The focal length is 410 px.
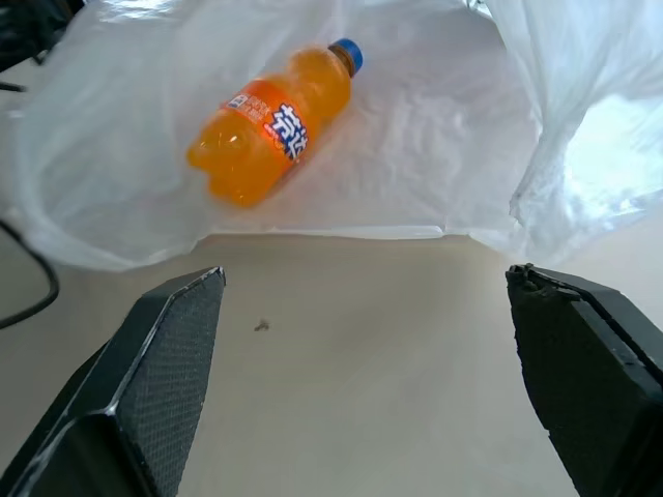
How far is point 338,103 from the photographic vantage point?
290 millimetres

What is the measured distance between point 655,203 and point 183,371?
0.626 ft

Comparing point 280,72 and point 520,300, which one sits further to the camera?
point 280,72

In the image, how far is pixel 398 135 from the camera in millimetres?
266

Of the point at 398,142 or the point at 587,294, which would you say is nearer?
the point at 587,294

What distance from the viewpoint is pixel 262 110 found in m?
0.25

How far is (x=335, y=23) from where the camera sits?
351mm

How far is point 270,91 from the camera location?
26.0 cm

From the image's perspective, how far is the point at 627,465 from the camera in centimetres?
6.0

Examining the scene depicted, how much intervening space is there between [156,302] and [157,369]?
0.01 m

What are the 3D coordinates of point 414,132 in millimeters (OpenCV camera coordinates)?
(57, -75, 263)

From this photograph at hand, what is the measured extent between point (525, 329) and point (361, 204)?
0.16 metres

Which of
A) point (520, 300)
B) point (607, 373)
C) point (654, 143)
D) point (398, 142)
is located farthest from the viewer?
point (398, 142)

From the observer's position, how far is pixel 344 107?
0.30 meters

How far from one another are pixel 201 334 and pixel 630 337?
0.08m

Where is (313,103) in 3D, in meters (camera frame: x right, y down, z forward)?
(-0.008, -0.098, 0.274)

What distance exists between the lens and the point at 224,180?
0.826ft

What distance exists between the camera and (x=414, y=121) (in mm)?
268

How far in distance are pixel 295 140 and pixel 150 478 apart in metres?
0.23

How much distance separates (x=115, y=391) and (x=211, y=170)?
210 millimetres

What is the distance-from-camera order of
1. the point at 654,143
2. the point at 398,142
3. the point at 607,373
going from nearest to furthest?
the point at 607,373, the point at 654,143, the point at 398,142

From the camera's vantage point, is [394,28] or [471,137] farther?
[394,28]

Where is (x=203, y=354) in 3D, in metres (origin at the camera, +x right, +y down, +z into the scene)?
(-0.026, 0.022, 0.086)
